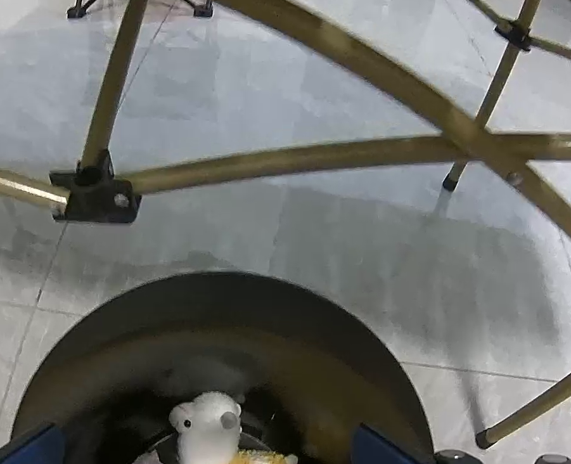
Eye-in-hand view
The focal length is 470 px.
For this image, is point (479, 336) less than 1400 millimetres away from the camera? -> Yes.
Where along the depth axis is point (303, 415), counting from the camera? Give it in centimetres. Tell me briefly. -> In camera coordinates, point (303, 415) has a depth of 36.6 centimetres.
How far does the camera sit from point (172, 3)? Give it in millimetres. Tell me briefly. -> Looking through the camera, point (172, 3) is about 1070 millimetres away.
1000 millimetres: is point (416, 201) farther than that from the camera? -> No.
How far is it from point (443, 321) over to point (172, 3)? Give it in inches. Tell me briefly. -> The distance separating point (443, 321) and point (172, 3) is roughly 37.9 inches.
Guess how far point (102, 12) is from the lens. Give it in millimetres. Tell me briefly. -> From where the picture was taken, point (102, 12) is about 1015 millimetres away.
